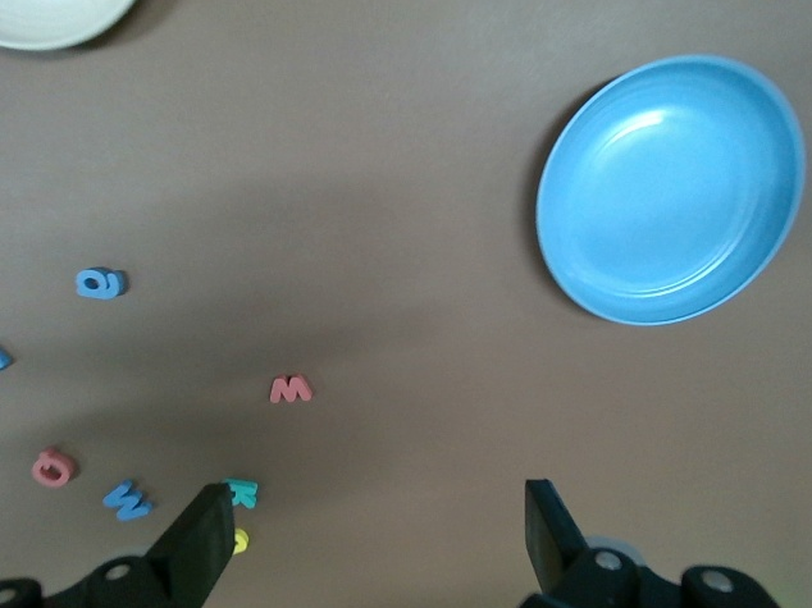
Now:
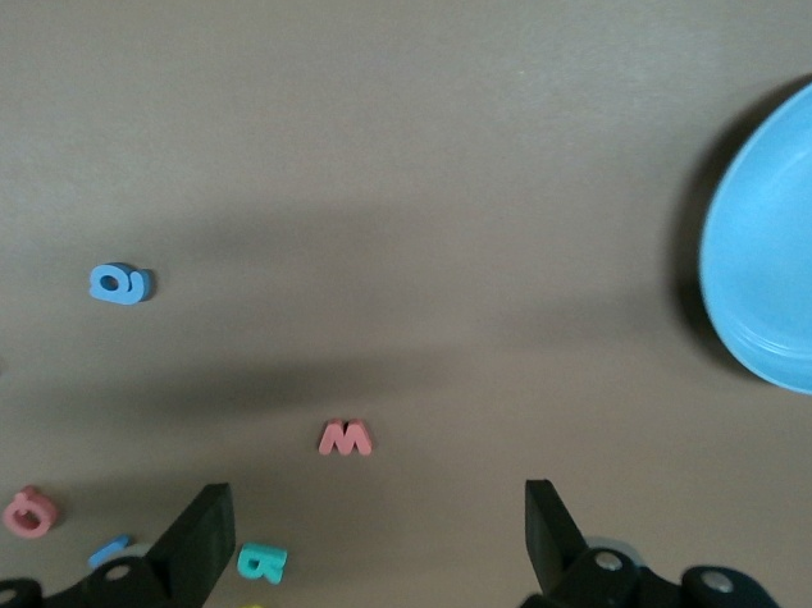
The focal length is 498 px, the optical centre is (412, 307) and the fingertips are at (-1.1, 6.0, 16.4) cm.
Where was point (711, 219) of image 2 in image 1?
[539, 197]
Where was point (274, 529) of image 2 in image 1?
[245, 465]
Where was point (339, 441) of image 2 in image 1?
[285, 392]
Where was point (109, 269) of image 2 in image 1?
[90, 273]
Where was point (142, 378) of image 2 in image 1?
[126, 355]
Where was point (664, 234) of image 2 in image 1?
[514, 210]
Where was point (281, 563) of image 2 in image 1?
[253, 492]
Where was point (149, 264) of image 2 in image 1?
[121, 265]
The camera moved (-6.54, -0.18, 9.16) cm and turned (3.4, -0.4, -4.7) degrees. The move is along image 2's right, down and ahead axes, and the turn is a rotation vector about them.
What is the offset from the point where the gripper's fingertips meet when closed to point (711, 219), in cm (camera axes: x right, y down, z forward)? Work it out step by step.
Match in image 1: (539, 197)
Lens distortion: small
Without the rotation = (539, 197) rotated by (-3.4, 0.4, 4.7) degrees = (549, 238)
Disparity in x = 549 - 711 = -162 px
Pixels from centre = 549 - 412 = 137 px
Depth = (focal length × move right - pixels from centre × move ahead) / disparity = (498 × (-6.54) - 137 × 9.16) / (-162) = (-3256.92 - 1254.92) / (-162) = -4511.84 / (-162) = 27.9 cm
Right of the camera ≈ 17.0 cm
Down from the camera ≈ -5.0 cm
From the fingertips = (right, down, depth) - fingertips = (17.0, -5.0, 27.9) - (-1.1, 6.0, 16.4) = (18.1, -11.0, 11.5) cm
Between the fingers? no
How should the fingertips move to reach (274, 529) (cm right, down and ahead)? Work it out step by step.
Match in image 1: (245, 465)
Lens distortion: small
Without the rotation = (245, 465) rotated by (-3.4, 0.4, 4.7) degrees = (232, 483)
Disparity in y = 483 - 529 = -46 px
Pixels from centre = 483 - 307 = 176 px
Depth = (focal length × move down - pixels from centre × move ahead) / disparity = (498 × (-0.18) - 176 × 9.16) / (-46) = (-89.64 - 1612.16) / (-46) = -1701.8 / (-46) = 37.0 cm
Right of the camera ≈ -10.4 cm
Down from the camera ≈ 16.6 cm
From the fingertips = (right, down, depth) - fingertips = (-10.4, 16.6, 37.0) - (-1.1, 6.0, 16.4) = (-9.3, 10.6, 20.6) cm
Between the fingers? no
